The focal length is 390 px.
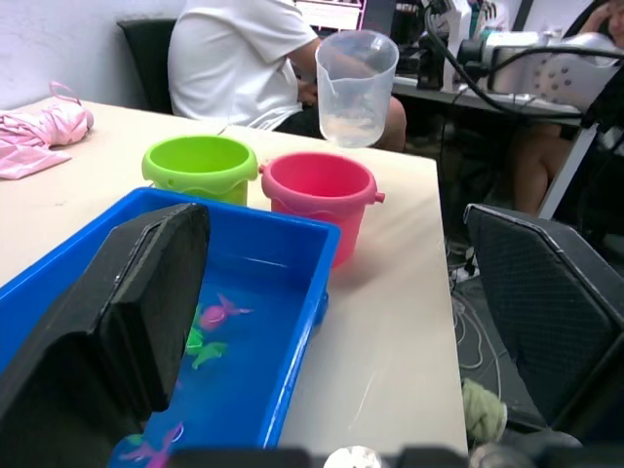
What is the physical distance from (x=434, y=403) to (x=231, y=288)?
7.73 inches

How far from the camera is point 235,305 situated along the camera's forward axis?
1.097 ft

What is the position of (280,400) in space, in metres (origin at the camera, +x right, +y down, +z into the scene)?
(-0.015, 0.088, 0.199)

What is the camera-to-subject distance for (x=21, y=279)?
0.809 ft

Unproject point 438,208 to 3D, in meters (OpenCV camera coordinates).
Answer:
(0.180, -0.032, 0.541)

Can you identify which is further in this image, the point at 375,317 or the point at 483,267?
the point at 375,317

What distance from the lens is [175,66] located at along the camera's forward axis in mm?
1023

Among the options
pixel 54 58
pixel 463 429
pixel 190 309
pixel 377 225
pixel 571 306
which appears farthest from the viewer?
pixel 54 58

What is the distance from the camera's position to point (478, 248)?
0.308 feet

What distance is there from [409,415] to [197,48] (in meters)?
0.99

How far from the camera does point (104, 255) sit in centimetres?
6.5

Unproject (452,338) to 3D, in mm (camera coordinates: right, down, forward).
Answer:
(132, 100, 353)

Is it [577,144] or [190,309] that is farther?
[577,144]

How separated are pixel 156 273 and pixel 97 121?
77.9 centimetres

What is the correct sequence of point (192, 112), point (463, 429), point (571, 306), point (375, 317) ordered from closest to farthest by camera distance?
point (571, 306) → point (463, 429) → point (375, 317) → point (192, 112)

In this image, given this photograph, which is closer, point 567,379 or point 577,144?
point 567,379

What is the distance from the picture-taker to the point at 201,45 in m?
0.98

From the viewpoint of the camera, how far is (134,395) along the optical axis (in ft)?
0.21

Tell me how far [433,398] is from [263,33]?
0.94 m

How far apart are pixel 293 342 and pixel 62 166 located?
0.52 meters

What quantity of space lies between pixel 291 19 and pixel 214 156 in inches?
26.71

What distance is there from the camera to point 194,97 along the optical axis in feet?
3.45

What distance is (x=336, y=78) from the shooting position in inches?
16.66
